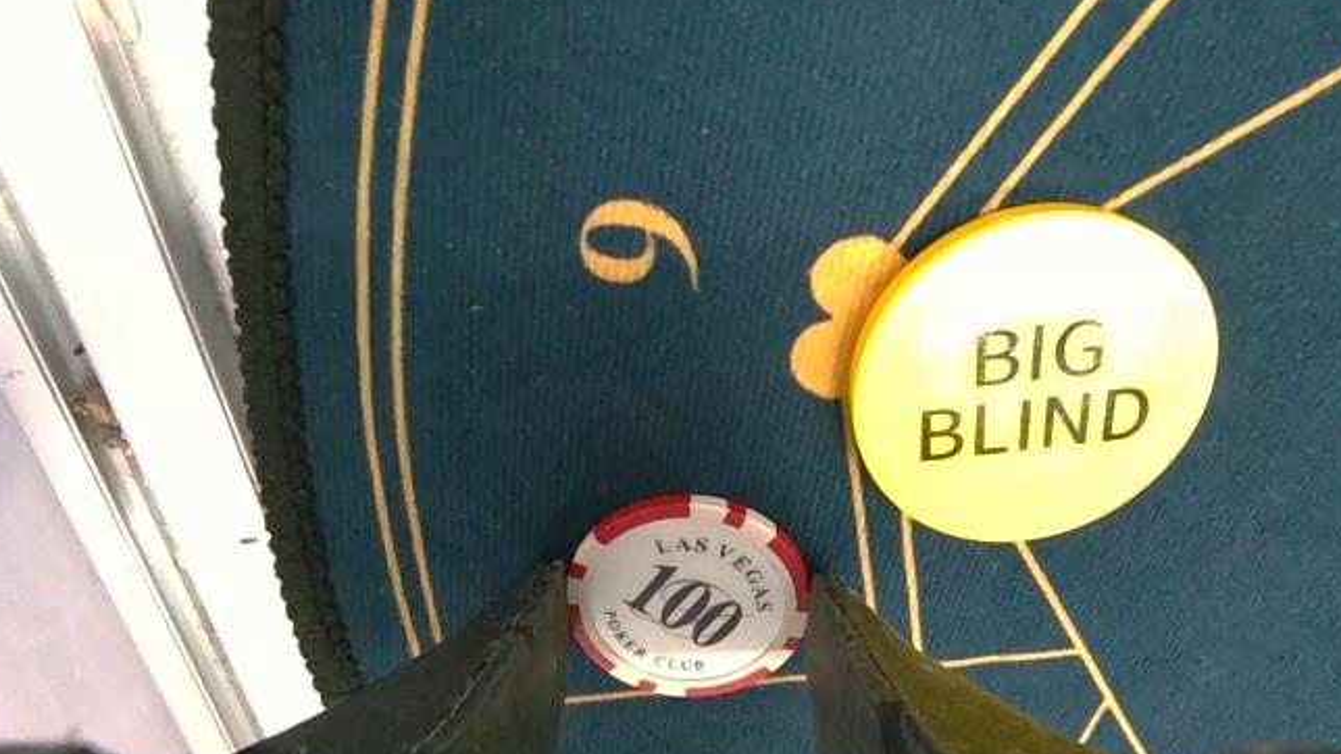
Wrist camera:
(1) Width of the yellow chip please. In inches, please. Return JSON.
Solution: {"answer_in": 2.0}
(2) What distance is the yellow chip from the camera at? In inches, please. Return JSON.
Solution: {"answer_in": 4.7}
